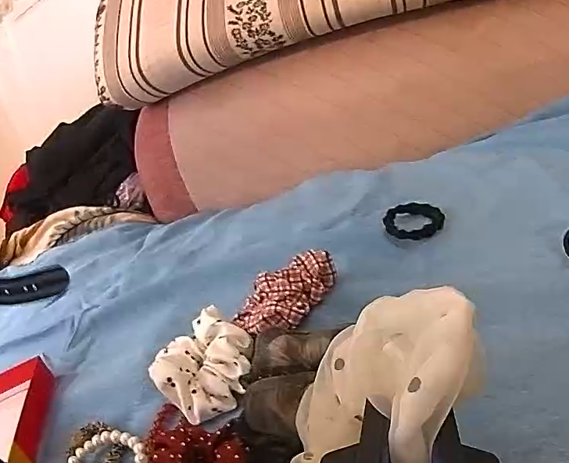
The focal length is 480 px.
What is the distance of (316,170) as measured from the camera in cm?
63.9

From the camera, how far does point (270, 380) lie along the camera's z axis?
0.223m

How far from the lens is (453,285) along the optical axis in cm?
32.4

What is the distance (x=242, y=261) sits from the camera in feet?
1.562

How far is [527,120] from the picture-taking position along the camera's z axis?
21.08 inches

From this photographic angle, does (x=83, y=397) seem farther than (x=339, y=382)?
Yes

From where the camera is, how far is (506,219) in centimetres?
36.5

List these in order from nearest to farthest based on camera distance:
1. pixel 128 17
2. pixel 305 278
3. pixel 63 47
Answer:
pixel 305 278 → pixel 128 17 → pixel 63 47

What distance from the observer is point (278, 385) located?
219mm

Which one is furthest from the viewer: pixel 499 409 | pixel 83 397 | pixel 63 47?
pixel 63 47

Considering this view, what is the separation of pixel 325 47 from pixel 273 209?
0.223 meters

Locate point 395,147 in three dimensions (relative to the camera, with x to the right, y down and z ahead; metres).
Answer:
(0.140, -0.110, 0.603)

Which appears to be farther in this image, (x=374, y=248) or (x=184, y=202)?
(x=184, y=202)

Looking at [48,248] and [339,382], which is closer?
[339,382]

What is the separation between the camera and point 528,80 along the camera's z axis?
53.4cm

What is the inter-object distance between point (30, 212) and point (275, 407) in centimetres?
86.4

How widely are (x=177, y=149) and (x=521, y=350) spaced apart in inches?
22.17

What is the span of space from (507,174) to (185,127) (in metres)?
0.448

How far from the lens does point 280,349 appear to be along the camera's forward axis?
0.273 metres

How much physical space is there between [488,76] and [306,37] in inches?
9.17

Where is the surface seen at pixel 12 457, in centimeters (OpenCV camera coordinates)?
(-23.5, 16.9, 31.7)

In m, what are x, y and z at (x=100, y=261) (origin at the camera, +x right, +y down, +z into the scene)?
(-0.272, 0.037, 0.667)

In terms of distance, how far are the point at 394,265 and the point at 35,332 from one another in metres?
0.463
